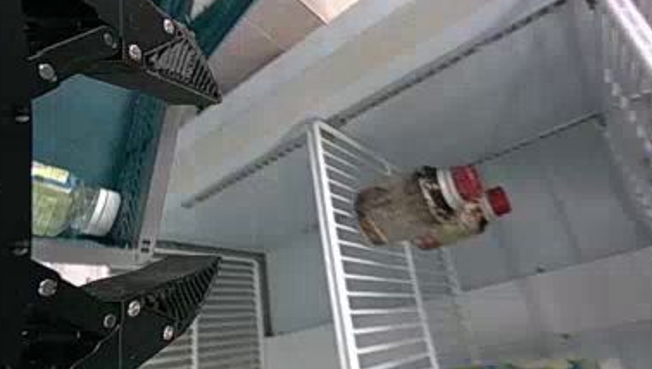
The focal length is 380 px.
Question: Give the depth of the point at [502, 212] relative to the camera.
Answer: That's 46.1 cm.

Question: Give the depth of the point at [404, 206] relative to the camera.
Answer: That's 36.9 cm.

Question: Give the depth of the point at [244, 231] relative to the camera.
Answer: That's 75.4 cm.

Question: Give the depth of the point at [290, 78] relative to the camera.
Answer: That's 37.0 cm.

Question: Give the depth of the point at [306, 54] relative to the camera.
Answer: That's 36.3 cm.

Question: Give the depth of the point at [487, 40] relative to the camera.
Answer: That's 34.9 cm.

